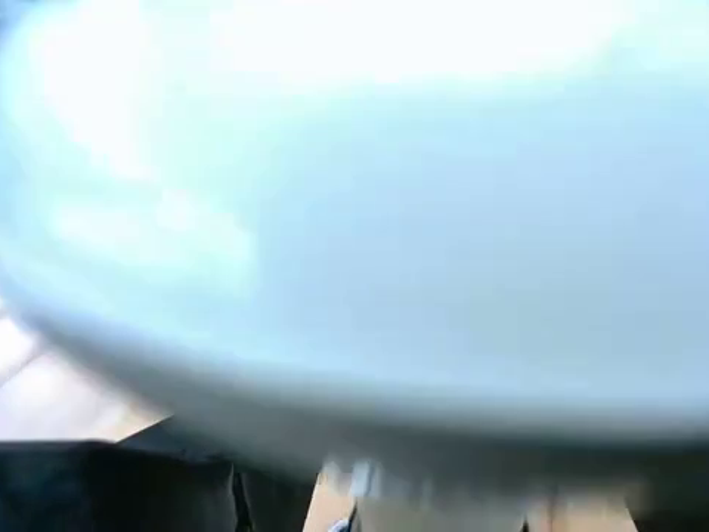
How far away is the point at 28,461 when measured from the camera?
1.57 inches

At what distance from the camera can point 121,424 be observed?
231 millimetres

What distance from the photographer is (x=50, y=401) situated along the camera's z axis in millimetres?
247

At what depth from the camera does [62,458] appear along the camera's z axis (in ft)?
0.12

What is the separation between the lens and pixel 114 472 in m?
0.04

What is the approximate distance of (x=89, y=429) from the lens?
0.755 ft

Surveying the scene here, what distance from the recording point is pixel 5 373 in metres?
0.27
